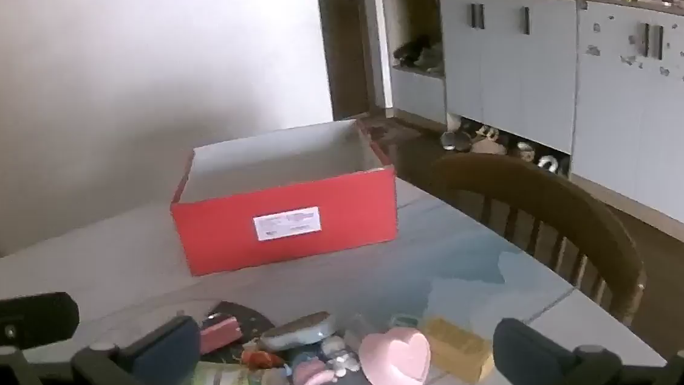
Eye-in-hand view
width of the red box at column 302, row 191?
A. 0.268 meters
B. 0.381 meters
A.
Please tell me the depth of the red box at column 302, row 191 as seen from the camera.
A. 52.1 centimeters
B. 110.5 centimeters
A.
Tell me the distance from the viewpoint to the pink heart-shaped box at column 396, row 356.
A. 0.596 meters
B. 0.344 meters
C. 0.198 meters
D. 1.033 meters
B.
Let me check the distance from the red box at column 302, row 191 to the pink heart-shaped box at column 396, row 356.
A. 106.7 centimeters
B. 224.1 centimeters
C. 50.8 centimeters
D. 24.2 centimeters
D.
